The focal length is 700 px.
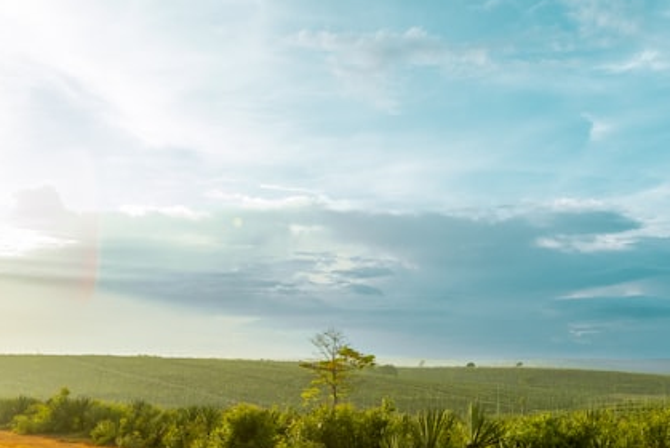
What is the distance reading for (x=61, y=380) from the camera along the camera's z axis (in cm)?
5971

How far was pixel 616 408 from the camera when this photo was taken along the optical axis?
35.9 metres

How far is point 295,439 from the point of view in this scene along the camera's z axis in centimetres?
1604

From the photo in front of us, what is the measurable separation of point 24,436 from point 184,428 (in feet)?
25.0

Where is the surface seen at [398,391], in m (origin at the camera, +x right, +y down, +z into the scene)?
(5.10, 12.40, 51.84)

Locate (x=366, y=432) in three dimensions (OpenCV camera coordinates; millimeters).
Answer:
(863, 4797, 16233)

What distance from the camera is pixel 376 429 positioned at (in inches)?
644

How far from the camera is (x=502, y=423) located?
1771cm

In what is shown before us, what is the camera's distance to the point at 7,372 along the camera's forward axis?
219 ft

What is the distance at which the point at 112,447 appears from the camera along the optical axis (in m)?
21.4

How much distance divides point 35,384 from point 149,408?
3568cm

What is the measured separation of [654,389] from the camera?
69.8 meters

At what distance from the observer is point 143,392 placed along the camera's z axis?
5106 cm

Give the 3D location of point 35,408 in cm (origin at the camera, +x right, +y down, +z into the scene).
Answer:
(-1107, 709, 2901)

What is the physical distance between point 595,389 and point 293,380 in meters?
30.4

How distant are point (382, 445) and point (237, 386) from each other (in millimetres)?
40995

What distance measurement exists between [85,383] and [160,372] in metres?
8.55
